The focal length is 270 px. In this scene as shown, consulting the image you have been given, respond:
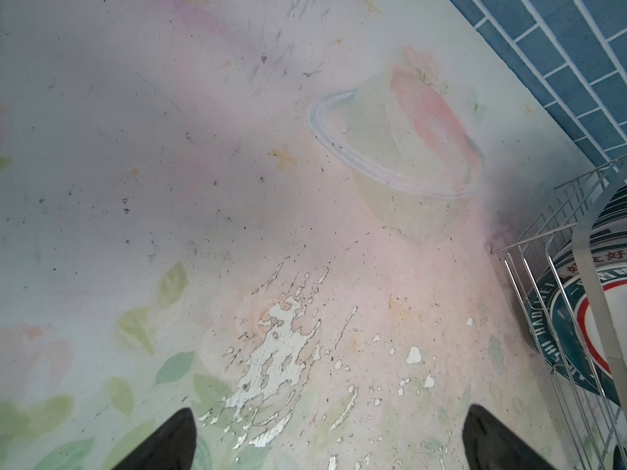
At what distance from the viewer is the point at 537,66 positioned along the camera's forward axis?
46.9 centimetres

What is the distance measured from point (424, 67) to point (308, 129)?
0.200 m

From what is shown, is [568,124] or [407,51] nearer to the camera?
[407,51]

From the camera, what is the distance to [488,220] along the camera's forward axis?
370mm

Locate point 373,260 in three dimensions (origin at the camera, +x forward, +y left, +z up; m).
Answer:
(0.276, -0.062, -0.026)

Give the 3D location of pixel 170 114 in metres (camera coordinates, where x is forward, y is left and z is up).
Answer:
(0.217, 0.105, 0.082)

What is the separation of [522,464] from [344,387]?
0.645 ft

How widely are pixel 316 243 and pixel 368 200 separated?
76mm

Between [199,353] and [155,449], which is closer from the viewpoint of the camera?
[155,449]

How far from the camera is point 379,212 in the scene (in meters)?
0.290

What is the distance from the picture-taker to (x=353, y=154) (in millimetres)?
286

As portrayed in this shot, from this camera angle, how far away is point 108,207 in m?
0.191

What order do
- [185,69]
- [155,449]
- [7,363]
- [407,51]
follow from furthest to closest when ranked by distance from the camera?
1. [407,51]
2. [185,69]
3. [7,363]
4. [155,449]

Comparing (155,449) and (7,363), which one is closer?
(155,449)

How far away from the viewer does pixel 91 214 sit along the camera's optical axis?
0.613ft

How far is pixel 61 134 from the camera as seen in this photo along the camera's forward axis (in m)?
0.188

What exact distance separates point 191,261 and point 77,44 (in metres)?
0.150

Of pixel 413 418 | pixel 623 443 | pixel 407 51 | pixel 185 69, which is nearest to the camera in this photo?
pixel 185 69

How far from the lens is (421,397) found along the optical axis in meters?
0.275

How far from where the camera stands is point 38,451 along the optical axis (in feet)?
0.510

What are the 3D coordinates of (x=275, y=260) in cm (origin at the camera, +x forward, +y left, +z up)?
(23.3, 3.1, -2.1)

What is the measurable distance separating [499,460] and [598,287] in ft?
0.943
